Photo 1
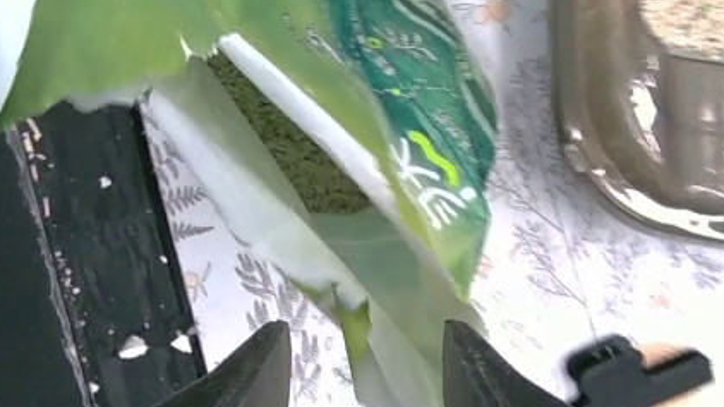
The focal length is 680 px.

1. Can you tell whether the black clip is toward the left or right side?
Right
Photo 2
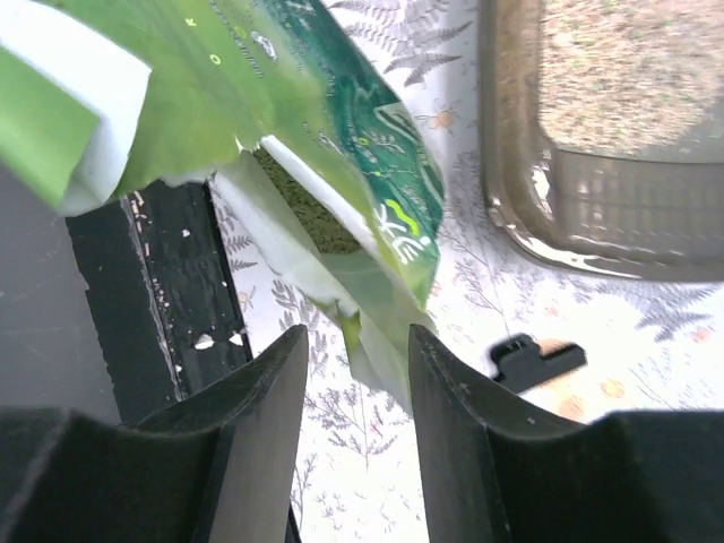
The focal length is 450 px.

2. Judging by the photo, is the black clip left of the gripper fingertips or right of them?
Right
